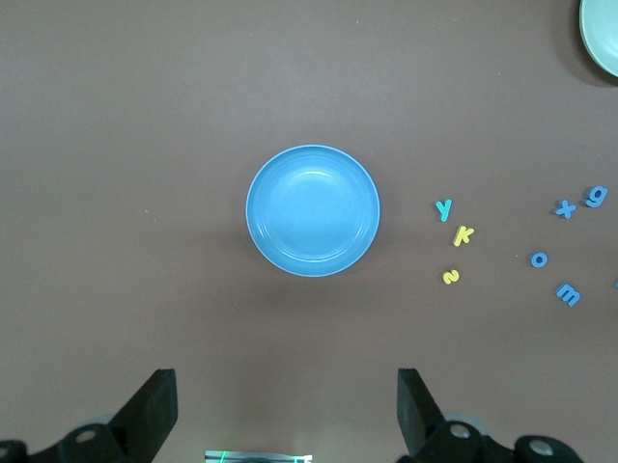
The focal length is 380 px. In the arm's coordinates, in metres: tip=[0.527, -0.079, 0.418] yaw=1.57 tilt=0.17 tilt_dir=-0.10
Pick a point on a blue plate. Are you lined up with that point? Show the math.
Blue plate: pixel (314, 211)
Where the gripper would land: (309, 207)
Offset right in the picture: about 0.008 m
Offset up in the picture: about -0.008 m
Picture right, in the arm's axes = (cos(yaw), sin(yaw)) = (cos(1.57), sin(1.57)) = (0.001, 1.000)
Picture up, in the arm's axes = (-sin(yaw), cos(yaw)) = (-1.000, 0.001)
Move = offset right * picture right + offset up * picture up = 0.008 * (0.001, 1.000) + (-0.008) * (-1.000, 0.001) = (0.008, 0.008) m
Goal = tip + move = (0.527, -0.079) + (0.008, 0.008) = (0.535, -0.071) m
Length of the move = sqrt(0.008^2 + 0.008^2) = 0.011 m
Lined up (within 0.02 m)? 0.011 < 0.02, so yes
